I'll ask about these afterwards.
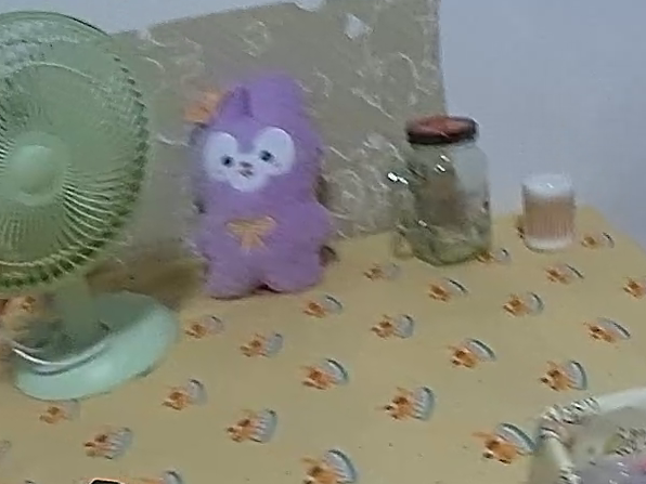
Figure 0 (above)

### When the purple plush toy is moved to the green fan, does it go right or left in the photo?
Left.

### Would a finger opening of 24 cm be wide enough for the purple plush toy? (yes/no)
Yes.

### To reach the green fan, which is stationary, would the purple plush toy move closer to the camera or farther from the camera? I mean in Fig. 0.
Closer.

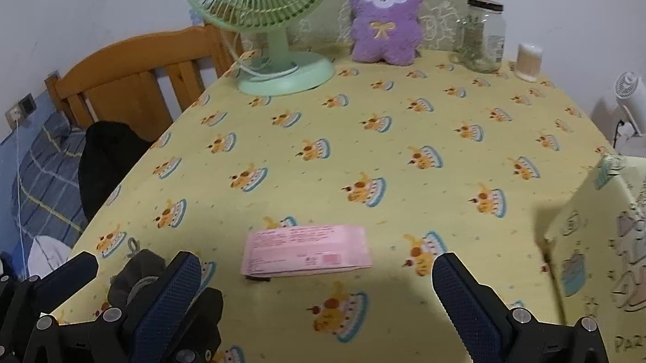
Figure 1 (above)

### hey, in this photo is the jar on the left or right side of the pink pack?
Right.

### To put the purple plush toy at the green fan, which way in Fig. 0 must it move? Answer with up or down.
Up.

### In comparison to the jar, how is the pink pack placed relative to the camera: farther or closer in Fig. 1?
Closer.

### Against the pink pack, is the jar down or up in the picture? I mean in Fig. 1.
Up.

